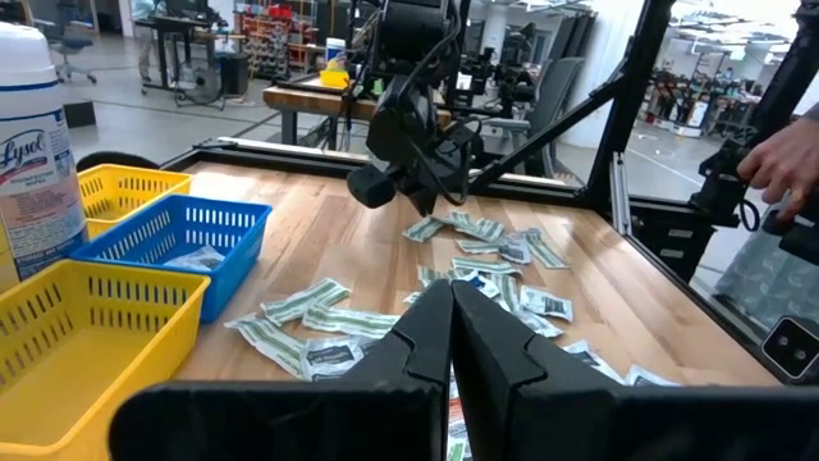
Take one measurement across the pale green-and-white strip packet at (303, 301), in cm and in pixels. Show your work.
Actual size ≈ 8.1 cm
Edge pixels: (267, 316), (342, 286)
Apparent size = √((342 − 267)² + (316 − 286)²) = 81 px
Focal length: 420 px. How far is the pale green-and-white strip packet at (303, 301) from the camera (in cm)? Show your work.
Distance = focal length × actual size / apparent size = 420 × 8.1 / 81 = 42.0 cm
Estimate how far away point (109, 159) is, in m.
0.56
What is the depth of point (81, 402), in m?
0.26
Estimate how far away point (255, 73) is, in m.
4.55
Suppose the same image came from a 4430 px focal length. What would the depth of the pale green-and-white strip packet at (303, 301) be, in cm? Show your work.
Distance = focal length × actual size / apparent size = 4430 × 8.1 / 81 = 443.0 cm
